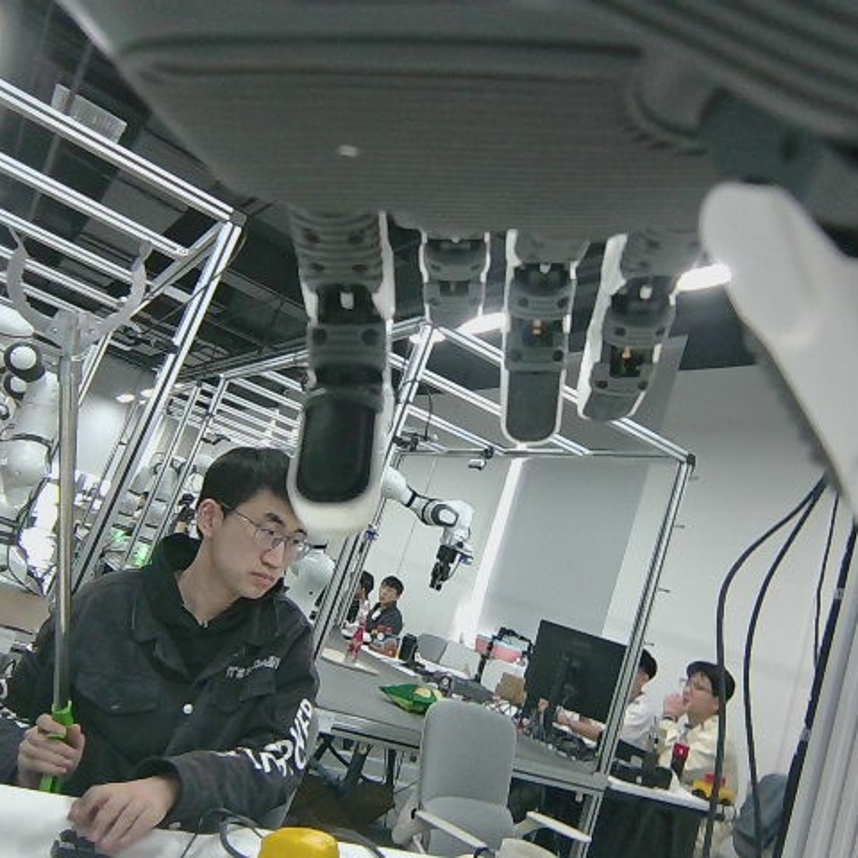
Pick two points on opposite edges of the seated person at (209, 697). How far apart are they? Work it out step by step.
Physical size: about 46.1 cm
Endpoints: (97, 579), (295, 788)
Size in the image = sqrt((295 - 97)^2 + (788 - 579)^2) = 288 px
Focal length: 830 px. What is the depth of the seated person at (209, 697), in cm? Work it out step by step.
Distance from the camera = focal length * physical size / size in the image = 830 * 46.1 / 288 = 132.9 cm
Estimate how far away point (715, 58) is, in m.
0.07
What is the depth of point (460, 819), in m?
2.25
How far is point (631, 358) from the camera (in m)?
0.22
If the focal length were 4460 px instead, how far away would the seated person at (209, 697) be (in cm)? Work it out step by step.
Distance from the camera = focal length * physical size / size in the image = 4460 * 46.1 / 288 = 713.9 cm
